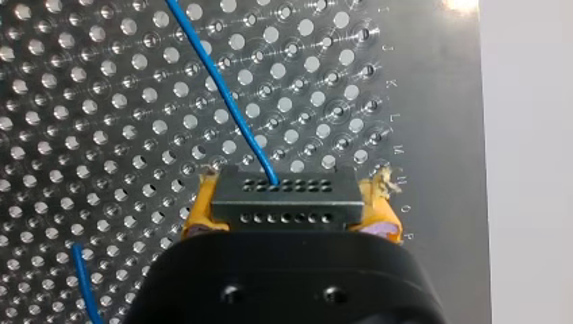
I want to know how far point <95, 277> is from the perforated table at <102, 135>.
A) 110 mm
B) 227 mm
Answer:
A
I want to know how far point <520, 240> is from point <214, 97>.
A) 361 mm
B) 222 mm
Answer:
B
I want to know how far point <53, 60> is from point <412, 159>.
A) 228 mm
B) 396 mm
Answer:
A
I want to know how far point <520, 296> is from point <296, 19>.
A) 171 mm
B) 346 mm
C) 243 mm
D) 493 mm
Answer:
C
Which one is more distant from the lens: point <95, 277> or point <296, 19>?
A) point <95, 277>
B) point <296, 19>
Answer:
A
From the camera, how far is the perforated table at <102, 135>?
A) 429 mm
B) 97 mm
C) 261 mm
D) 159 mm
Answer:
C
